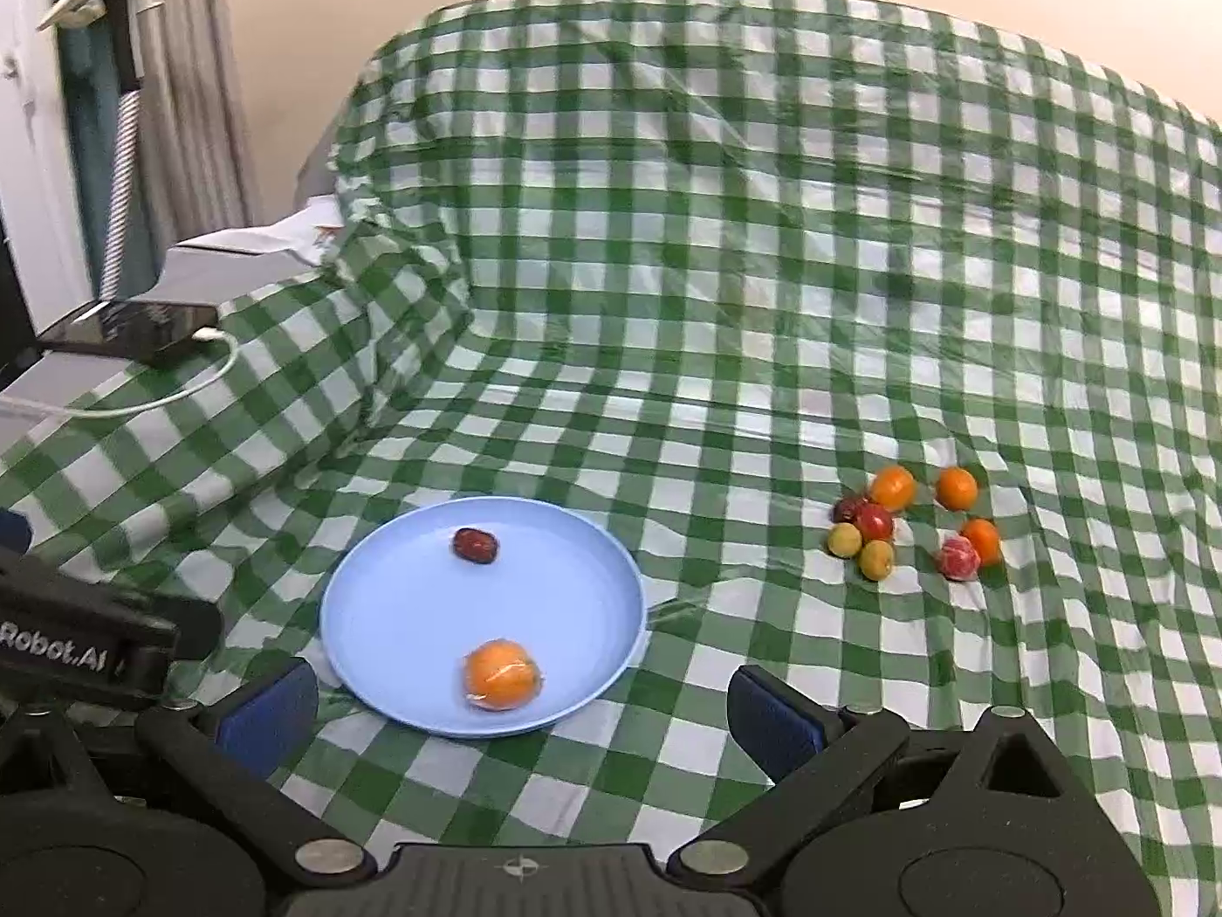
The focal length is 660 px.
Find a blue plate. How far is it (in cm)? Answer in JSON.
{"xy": [405, 609], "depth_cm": 41.0}
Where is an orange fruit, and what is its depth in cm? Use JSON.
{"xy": [502, 676], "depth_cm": 33.6}
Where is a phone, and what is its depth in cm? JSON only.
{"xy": [153, 333], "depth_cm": 40.7}
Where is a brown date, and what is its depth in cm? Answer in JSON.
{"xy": [473, 546], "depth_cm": 43.9}
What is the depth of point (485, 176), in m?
0.646
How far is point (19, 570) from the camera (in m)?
0.108
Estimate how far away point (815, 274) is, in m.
0.585
